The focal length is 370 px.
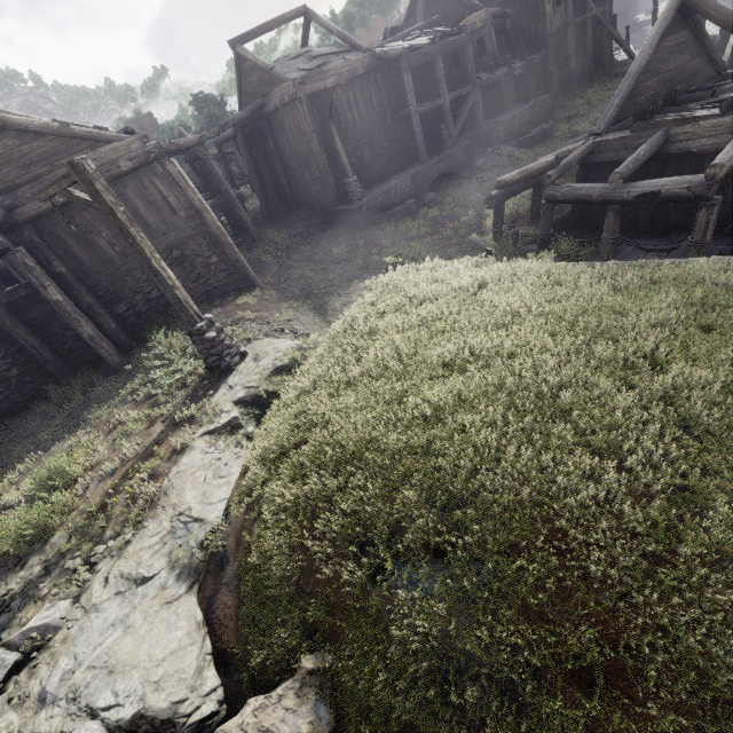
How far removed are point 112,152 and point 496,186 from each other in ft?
43.3

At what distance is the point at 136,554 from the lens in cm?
533

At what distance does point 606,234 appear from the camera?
1137cm

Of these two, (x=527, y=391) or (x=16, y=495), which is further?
(x=16, y=495)

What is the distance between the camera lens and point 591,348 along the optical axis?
451 cm

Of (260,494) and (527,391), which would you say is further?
(260,494)

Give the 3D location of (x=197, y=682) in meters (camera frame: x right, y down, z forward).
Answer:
(-1.95, 3.64, 4.22)

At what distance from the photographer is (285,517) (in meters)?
4.76

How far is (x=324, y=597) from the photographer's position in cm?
399

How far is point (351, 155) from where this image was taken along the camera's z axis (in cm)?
2061

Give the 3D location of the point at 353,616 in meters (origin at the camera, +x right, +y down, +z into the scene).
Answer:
(-0.14, 2.57, 3.76)

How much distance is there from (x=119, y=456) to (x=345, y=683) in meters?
6.33

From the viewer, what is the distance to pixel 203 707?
4105mm

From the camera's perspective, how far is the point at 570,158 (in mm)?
12242

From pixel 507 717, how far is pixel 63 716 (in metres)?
4.67

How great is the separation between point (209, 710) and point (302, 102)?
2220 centimetres

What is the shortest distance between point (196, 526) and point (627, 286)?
292 inches

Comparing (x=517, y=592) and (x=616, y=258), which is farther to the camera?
(x=616, y=258)

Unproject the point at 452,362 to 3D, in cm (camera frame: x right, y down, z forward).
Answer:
(120, -6, 511)

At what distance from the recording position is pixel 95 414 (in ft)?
31.2

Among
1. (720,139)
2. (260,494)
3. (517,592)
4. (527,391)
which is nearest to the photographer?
(517,592)

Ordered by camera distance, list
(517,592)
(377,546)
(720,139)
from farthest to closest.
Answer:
(720,139) > (377,546) > (517,592)

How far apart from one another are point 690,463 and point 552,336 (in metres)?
2.02
